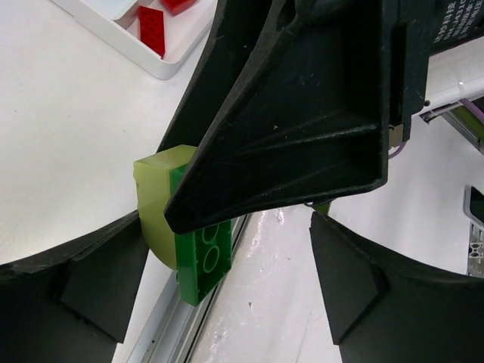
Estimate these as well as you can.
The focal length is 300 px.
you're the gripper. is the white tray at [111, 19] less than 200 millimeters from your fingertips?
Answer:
no
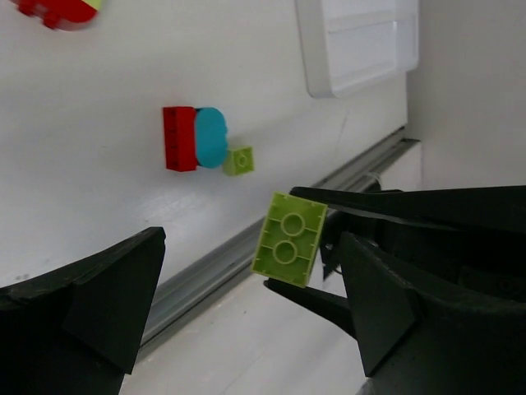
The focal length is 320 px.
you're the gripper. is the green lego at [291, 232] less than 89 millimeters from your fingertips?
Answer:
yes
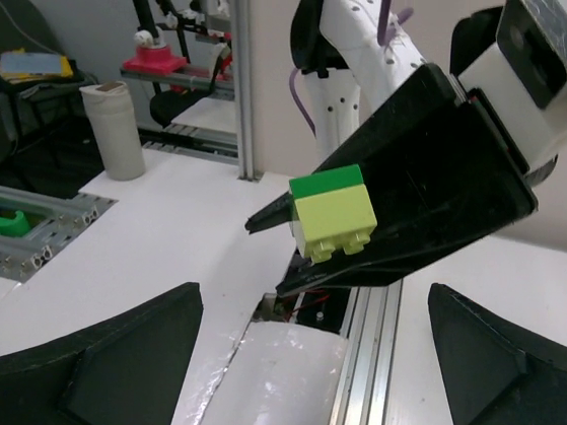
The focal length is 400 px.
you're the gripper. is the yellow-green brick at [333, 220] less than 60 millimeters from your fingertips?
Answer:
yes
